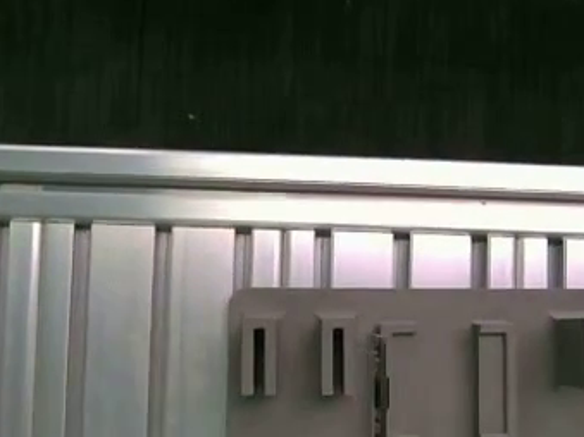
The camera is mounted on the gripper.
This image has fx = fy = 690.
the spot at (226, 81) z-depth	45.6 in.
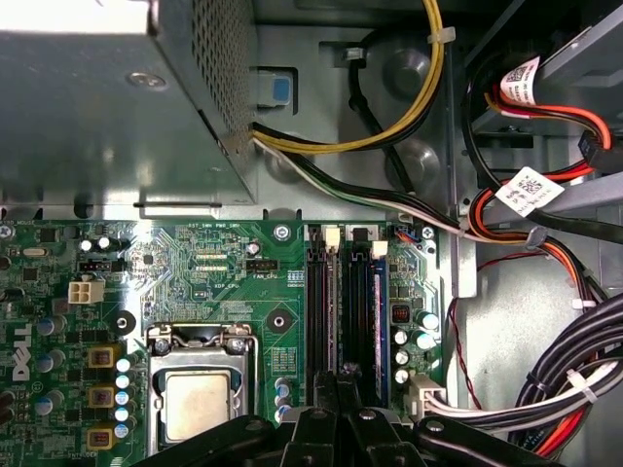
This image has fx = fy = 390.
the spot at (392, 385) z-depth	7.0 in.
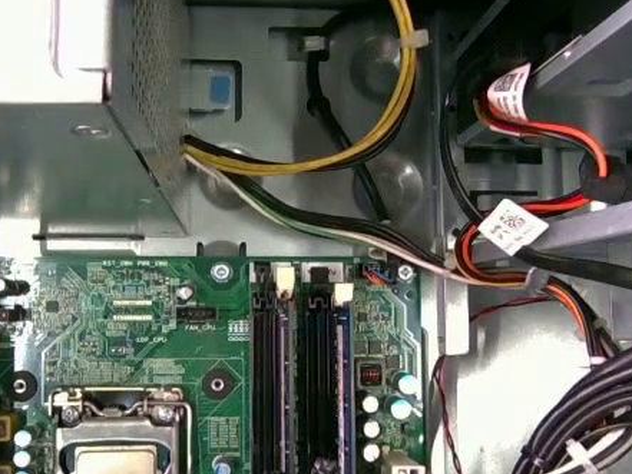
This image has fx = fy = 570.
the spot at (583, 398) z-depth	7.1 in.
